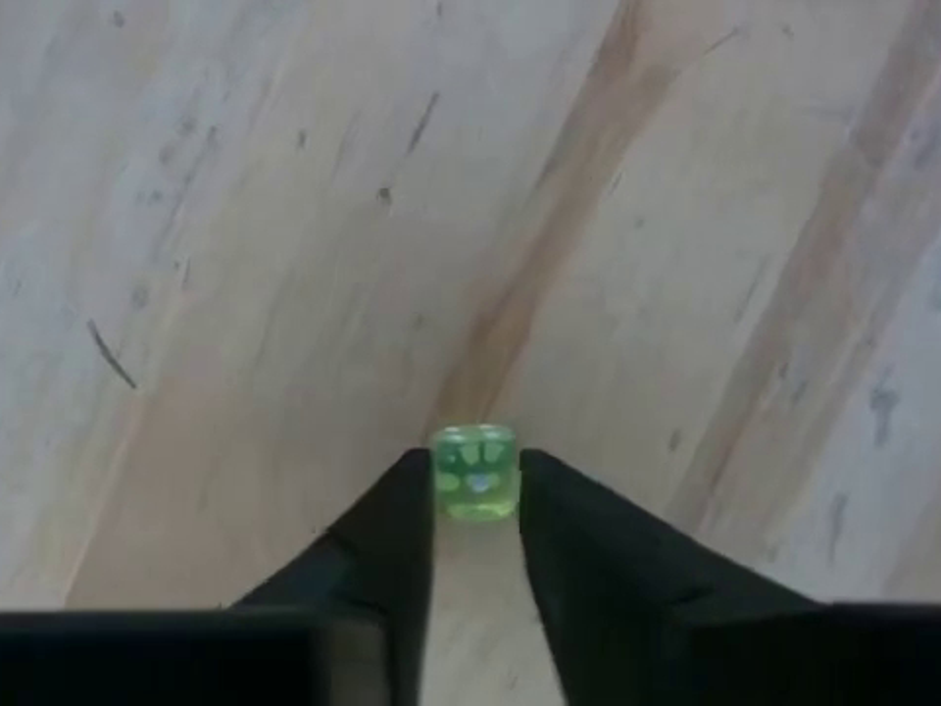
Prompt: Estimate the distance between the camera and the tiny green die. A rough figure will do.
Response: 11 centimetres.

